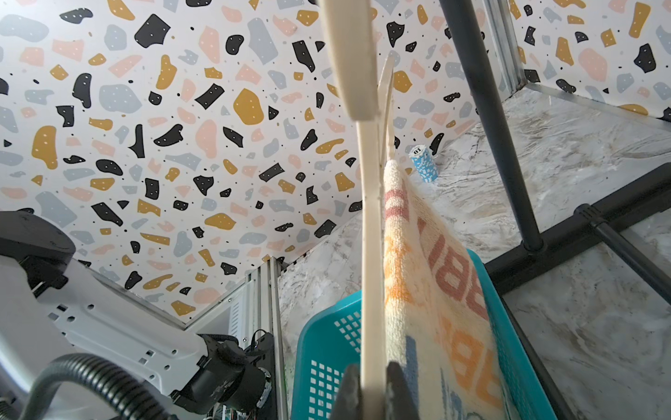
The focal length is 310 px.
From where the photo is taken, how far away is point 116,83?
0.596 metres

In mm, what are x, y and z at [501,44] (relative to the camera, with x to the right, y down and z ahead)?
(372, -345, 648)

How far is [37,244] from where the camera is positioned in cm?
34.6

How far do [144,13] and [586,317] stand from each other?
771 mm

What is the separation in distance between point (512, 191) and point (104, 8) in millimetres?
670

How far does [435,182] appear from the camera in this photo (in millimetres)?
636

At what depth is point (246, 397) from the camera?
1.705 feet

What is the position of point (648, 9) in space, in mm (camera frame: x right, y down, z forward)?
(425, -254, 368)

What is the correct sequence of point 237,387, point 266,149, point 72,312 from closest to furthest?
point 72,312 → point 237,387 → point 266,149

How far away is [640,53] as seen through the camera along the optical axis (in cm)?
40.9

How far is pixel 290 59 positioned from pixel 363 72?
1.986ft

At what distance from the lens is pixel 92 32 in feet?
1.830

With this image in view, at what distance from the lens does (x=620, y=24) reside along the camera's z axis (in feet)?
1.351

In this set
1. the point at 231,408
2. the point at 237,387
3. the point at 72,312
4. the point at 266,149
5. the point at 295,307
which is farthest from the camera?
the point at 266,149

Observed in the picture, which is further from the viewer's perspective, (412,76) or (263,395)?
(412,76)

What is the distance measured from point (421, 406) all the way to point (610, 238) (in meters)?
0.341

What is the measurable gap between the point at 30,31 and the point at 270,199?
45.2cm

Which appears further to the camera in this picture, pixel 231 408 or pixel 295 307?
pixel 295 307

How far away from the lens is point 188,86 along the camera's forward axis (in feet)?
2.020

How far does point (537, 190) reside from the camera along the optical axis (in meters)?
0.473

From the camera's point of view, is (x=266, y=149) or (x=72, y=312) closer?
(x=72, y=312)

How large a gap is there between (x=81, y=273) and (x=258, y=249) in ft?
1.376

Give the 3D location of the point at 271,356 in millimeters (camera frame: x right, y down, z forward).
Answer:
(-111, 246, 593)
